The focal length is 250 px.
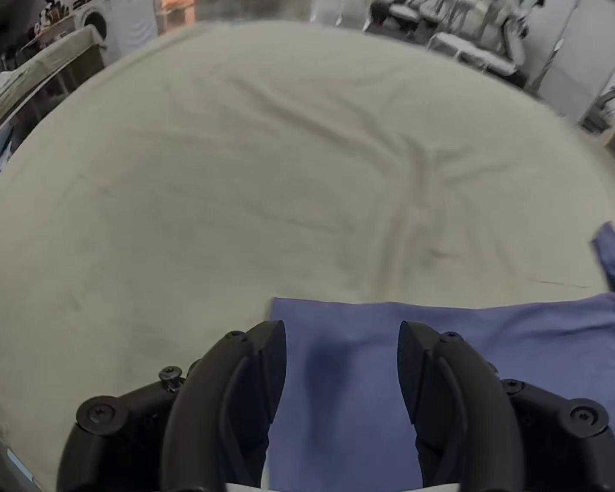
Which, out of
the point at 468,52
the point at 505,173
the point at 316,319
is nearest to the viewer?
the point at 316,319

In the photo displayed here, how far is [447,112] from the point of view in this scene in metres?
0.324

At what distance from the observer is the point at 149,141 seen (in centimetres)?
24.7

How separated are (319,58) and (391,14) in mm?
3288

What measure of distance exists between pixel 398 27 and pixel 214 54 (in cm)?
339.6

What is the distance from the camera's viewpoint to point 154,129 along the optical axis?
258 millimetres

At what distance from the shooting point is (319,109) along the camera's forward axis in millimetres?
286

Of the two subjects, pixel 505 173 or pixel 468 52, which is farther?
pixel 468 52

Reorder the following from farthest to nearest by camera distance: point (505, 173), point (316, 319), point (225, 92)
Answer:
point (225, 92)
point (505, 173)
point (316, 319)

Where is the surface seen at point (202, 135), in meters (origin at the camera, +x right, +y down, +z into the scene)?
(-0.124, -0.122, 0.251)

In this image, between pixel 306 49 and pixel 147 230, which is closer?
pixel 147 230

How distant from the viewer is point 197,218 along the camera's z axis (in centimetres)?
19.8

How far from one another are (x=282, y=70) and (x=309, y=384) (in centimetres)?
43.5

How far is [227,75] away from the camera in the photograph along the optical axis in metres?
0.333

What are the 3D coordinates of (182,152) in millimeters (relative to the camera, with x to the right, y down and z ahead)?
(-139, -96, 237)

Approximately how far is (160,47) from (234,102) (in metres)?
0.474

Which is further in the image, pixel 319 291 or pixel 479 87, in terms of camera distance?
pixel 479 87

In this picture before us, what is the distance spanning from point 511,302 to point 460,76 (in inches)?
24.00

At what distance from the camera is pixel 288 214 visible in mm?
204

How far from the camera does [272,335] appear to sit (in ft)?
0.332

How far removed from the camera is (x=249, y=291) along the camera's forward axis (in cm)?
17.1

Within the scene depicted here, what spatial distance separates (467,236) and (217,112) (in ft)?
1.064

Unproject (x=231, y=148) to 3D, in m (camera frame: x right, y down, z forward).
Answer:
(-0.083, -0.100, 0.241)
